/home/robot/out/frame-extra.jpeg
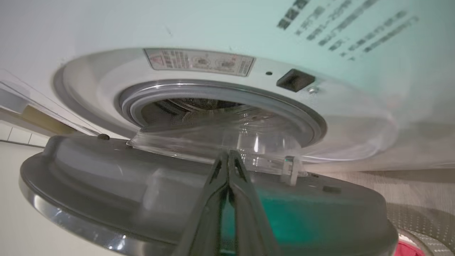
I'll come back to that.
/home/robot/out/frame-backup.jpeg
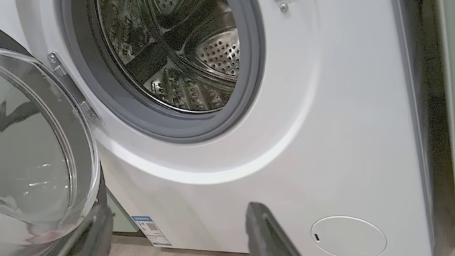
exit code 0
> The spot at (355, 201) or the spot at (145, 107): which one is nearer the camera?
The spot at (355, 201) is closer to the camera.
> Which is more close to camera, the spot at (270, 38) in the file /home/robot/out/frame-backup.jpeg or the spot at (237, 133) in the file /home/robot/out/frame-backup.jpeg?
Pretty sure it's the spot at (270, 38) in the file /home/robot/out/frame-backup.jpeg.
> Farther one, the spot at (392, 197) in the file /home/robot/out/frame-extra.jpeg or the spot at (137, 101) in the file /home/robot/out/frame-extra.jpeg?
I'd go with the spot at (392, 197) in the file /home/robot/out/frame-extra.jpeg.
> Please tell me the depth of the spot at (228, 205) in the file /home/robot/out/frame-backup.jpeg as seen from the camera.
602 millimeters, roughly.
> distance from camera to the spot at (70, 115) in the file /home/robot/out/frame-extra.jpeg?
I'd estimate 251 millimeters.
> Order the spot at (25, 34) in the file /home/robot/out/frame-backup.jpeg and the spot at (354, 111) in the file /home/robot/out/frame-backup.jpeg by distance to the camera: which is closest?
The spot at (354, 111) in the file /home/robot/out/frame-backup.jpeg is closest.
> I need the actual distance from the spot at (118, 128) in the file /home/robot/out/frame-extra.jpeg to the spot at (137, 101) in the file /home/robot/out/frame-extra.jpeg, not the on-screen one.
Roughly 190 millimeters in a straight line.
